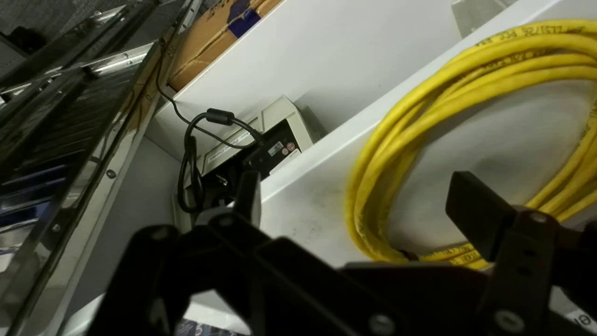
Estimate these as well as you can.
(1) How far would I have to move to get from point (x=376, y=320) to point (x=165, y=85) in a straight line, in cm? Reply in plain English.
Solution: The vector from point (x=376, y=320) to point (x=165, y=85) has a length of 56.7 cm.
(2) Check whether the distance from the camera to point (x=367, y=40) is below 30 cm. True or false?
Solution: False
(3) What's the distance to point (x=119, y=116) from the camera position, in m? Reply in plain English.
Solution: Point (x=119, y=116) sits 0.452 m from the camera.
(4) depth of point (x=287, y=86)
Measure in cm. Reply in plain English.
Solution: Point (x=287, y=86) sits 50.3 cm from the camera.
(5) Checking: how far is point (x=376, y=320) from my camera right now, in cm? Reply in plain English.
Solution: The range from the camera to point (x=376, y=320) is 6.7 cm.
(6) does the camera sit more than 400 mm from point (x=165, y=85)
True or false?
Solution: True
